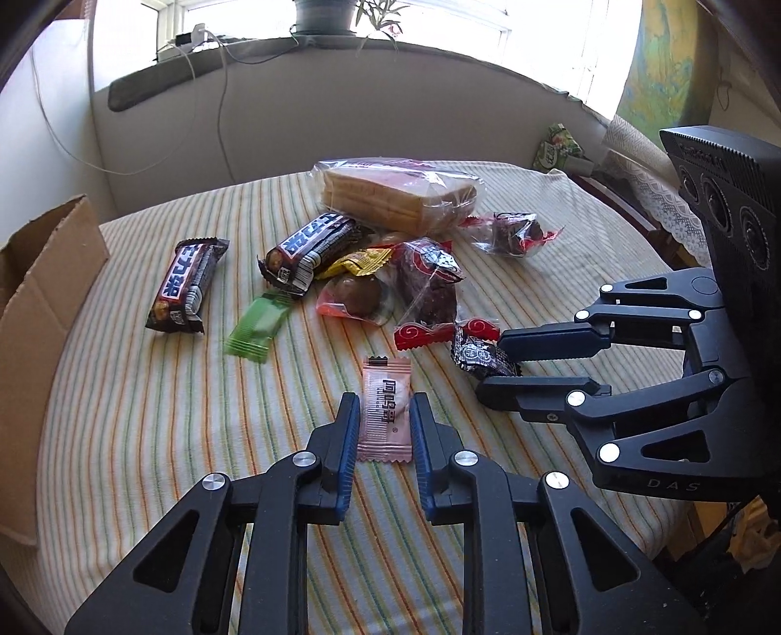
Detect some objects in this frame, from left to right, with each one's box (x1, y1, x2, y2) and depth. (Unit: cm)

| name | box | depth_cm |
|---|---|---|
| chocolate bar | [145, 238, 229, 333] | 13.1 |
| green candy packet | [224, 290, 293, 363] | 14.2 |
| chocolate bar | [258, 212, 364, 297] | 16.5 |
| packaged bread | [311, 158, 483, 237] | 17.8 |
| yellow candy packet | [316, 247, 394, 279] | 16.2 |
| round brown candy | [331, 274, 382, 317] | 15.8 |
| red plastic snack packet | [391, 238, 499, 351] | 14.4 |
| green plastic bag | [533, 124, 584, 173] | 70.0 |

